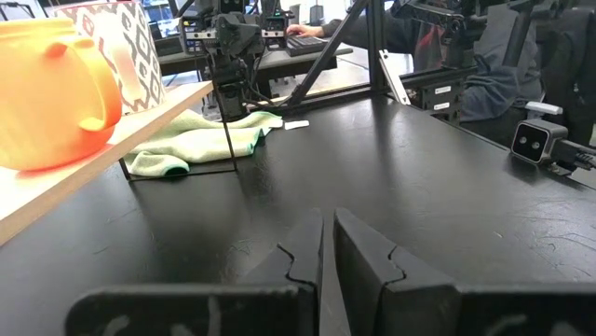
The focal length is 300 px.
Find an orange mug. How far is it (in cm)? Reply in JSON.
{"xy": [60, 104], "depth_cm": 19.3}
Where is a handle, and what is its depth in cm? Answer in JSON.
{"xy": [79, 43], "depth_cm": 18.1}
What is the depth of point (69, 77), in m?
0.189
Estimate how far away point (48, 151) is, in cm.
20.0
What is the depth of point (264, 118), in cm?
68.7
